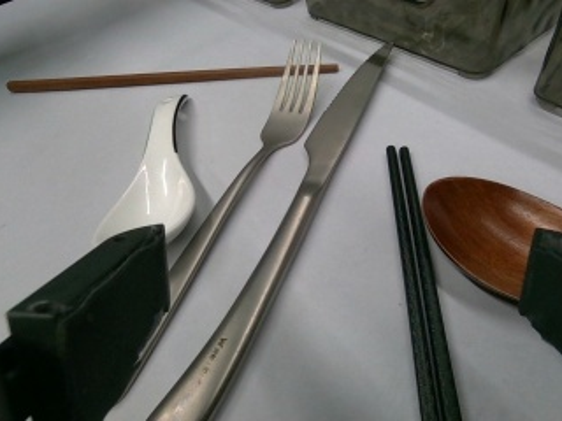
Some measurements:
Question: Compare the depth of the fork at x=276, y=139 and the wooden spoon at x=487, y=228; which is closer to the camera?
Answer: The wooden spoon

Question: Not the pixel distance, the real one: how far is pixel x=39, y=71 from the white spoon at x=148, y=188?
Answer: 8.6 inches

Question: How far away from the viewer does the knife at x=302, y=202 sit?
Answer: 6.4 inches

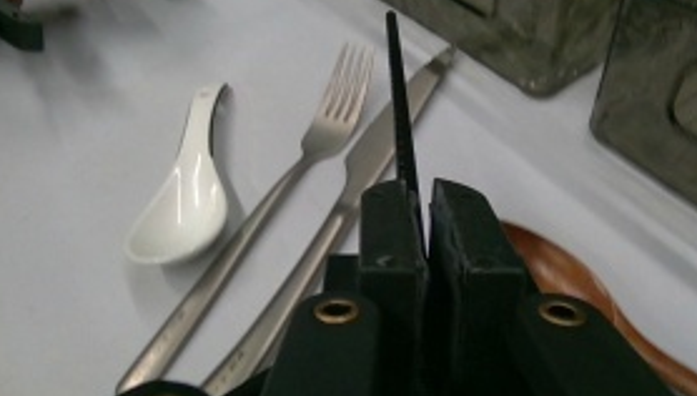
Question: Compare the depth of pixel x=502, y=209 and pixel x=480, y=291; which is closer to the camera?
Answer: Pixel x=480, y=291

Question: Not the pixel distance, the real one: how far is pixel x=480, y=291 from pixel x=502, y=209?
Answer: 6.4 inches

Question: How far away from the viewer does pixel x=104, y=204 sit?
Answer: 10.6 inches

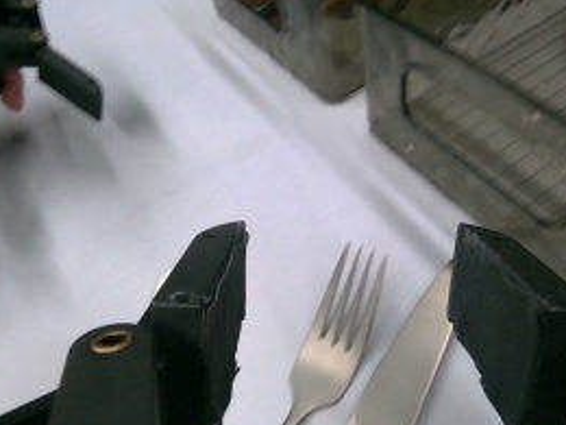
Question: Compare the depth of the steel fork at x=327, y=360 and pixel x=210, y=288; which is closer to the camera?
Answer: Pixel x=210, y=288

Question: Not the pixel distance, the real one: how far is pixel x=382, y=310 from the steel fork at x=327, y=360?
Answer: 1.2 inches

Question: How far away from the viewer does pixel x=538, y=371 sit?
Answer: 2.7 inches

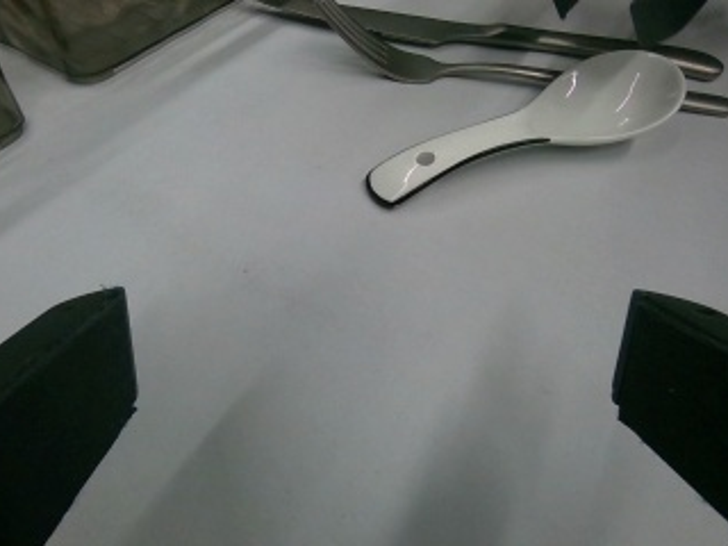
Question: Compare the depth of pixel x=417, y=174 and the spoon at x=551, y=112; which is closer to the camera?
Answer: Pixel x=417, y=174

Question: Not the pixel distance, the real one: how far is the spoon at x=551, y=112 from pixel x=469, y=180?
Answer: 1.8 inches

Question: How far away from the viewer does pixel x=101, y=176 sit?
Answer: 6.2 inches

